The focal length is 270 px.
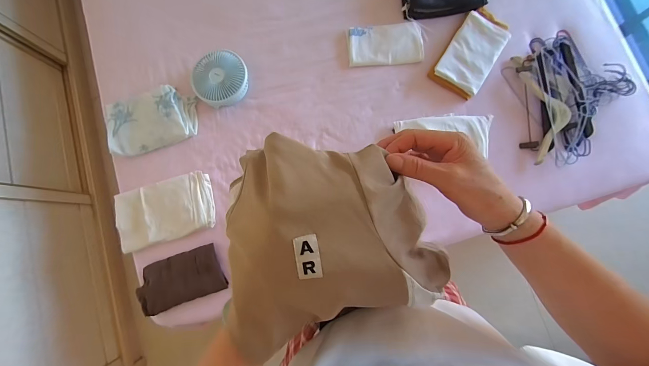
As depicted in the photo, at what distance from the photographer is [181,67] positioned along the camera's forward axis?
0.955 metres

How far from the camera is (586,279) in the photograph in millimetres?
258

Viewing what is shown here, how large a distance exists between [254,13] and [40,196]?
1.084 m

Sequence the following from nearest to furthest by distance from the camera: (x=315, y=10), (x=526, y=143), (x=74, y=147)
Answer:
(x=526, y=143) → (x=315, y=10) → (x=74, y=147)

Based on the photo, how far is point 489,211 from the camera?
0.250 metres

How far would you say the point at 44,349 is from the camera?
0.905m

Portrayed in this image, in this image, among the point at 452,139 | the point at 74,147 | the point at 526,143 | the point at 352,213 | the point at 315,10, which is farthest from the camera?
the point at 74,147

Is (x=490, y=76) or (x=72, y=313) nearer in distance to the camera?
(x=490, y=76)

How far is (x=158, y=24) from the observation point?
98.4 cm

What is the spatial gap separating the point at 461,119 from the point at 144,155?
1.051 meters

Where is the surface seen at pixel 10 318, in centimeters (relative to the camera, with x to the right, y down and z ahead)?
(-97.6, 41.9, 84.7)

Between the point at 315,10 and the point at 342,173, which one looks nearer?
the point at 342,173

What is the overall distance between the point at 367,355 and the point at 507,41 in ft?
3.384

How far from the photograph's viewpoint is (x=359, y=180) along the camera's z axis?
0.236 metres

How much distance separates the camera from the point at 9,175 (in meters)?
1.002

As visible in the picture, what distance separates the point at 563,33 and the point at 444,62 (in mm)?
446

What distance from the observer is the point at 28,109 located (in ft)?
3.755

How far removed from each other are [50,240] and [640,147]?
6.699ft

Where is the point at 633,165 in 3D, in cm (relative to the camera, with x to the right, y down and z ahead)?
(95.1, -5.3, 84.0)

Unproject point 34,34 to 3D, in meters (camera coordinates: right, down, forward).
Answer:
(-1.341, -0.682, 1.260)

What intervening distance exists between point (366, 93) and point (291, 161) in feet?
2.449

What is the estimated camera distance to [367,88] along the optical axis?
910 millimetres

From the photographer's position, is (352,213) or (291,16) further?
(291,16)
